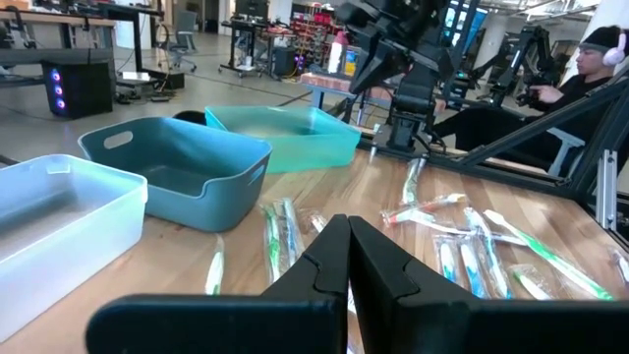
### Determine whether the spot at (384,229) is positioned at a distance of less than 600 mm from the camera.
Yes.

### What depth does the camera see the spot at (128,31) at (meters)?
About 4.223 m.

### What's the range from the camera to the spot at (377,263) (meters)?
About 0.072 m.

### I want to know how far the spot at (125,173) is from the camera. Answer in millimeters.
About 332 mm.

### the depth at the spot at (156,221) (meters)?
About 0.378 m.

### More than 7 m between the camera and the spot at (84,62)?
No.

